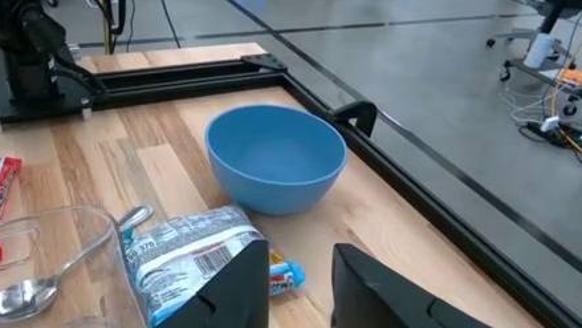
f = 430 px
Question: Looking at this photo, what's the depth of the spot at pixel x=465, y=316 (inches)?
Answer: 2.7

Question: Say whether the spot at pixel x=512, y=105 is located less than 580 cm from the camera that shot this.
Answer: yes

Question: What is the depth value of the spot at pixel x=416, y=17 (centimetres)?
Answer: 447.3

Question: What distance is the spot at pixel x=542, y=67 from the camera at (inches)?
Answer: 135.5

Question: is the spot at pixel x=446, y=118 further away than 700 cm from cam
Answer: no

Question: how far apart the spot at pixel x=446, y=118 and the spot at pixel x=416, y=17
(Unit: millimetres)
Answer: 2064

